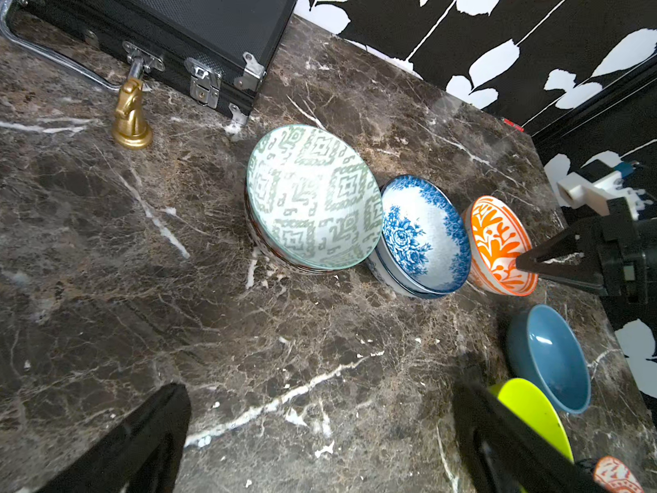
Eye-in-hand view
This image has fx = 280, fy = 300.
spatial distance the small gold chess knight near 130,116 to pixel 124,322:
146 mm
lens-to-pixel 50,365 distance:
166 mm
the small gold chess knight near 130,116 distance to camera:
209 mm
